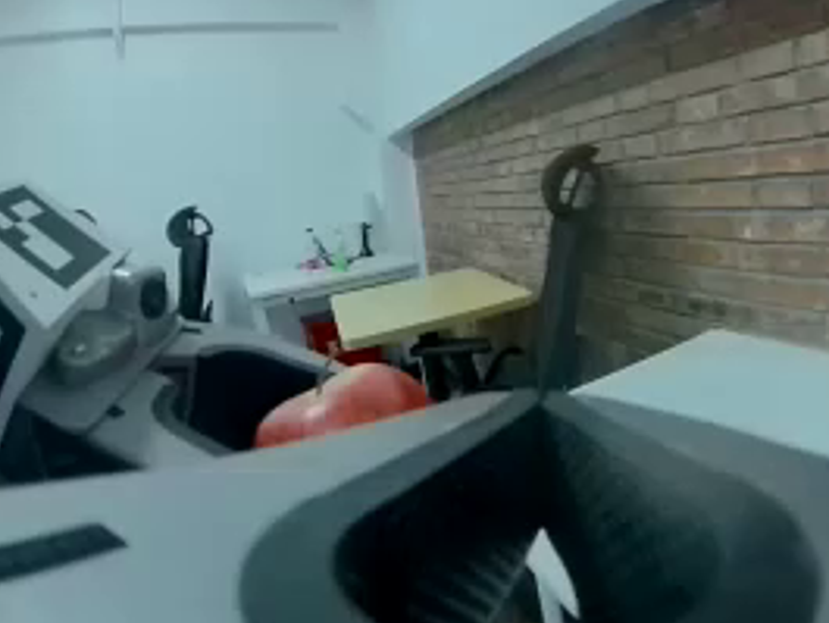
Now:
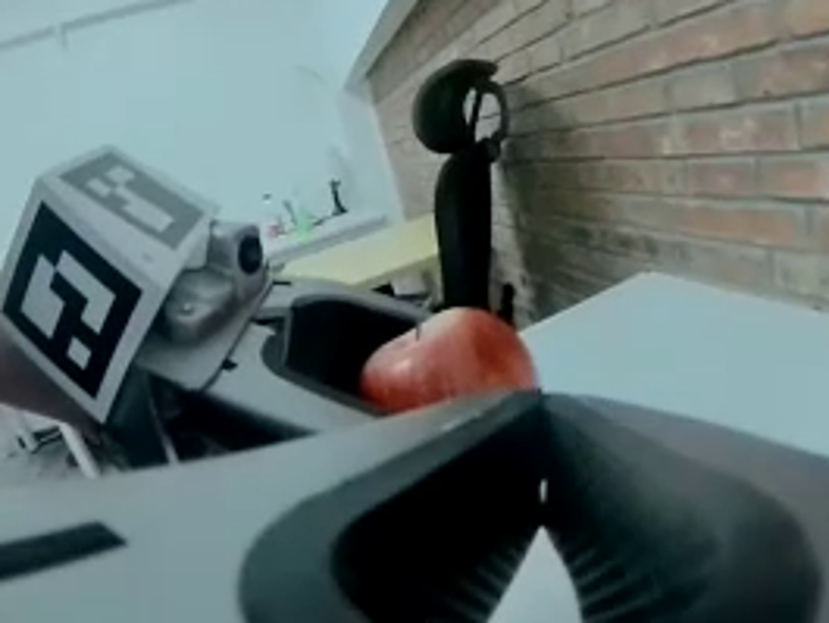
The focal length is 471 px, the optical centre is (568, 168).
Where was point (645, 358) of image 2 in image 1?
[739, 386]
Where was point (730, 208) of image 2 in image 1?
[795, 281]
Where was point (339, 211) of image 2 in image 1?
[366, 253]
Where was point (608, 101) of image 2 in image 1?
[698, 193]
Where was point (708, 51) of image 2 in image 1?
[792, 168]
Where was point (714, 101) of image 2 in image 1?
[793, 204]
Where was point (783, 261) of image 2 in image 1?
out of view
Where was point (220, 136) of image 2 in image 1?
[262, 164]
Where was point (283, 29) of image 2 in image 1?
[336, 73]
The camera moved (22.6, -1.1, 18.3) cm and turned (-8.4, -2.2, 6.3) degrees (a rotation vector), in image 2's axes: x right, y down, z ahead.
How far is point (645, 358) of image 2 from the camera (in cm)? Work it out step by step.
Same point in image 1: (739, 386)
Lens distortion: too large to triangulate
Depth by eye ~ 49.8 cm
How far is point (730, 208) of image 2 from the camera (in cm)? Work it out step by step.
Same point in image 1: (795, 281)
Lens distortion: too large to triangulate
Depth by eye ~ 56.4 cm
